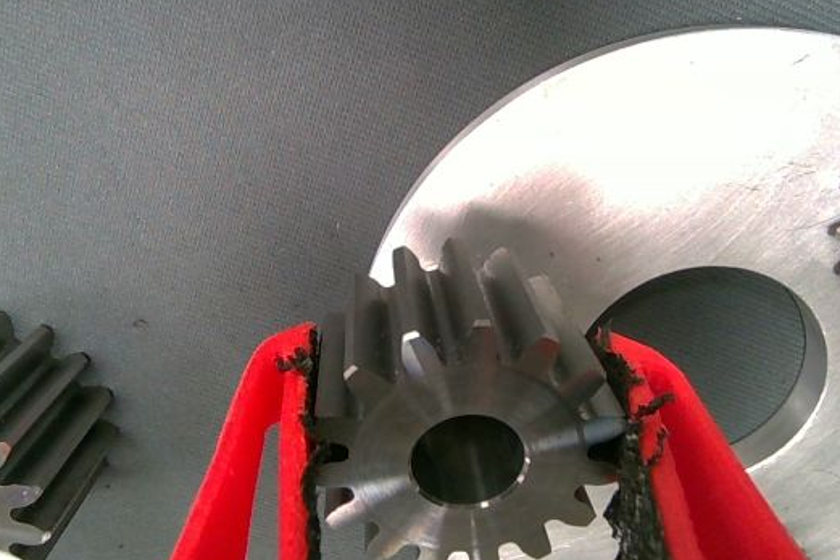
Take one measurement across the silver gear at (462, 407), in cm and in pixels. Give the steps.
Physical size ≈ 3.8 cm
Endpoints: (315, 411), (618, 404)
Size in the image = √((618 − 315)² + (411 − 404)²) = 303 px
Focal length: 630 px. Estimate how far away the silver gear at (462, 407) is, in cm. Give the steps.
Distance from the camera = focal length × physical size ÷ size in the image = 630 × 3.8 ÷ 303 = 7.9 cm
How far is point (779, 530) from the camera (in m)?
0.062
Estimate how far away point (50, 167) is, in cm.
12.5
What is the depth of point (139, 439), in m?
0.146
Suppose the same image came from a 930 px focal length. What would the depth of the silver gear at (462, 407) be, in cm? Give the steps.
Distance from the camera = focal length × physical size ÷ size in the image = 930 × 3.8 ÷ 303 = 11.7 cm
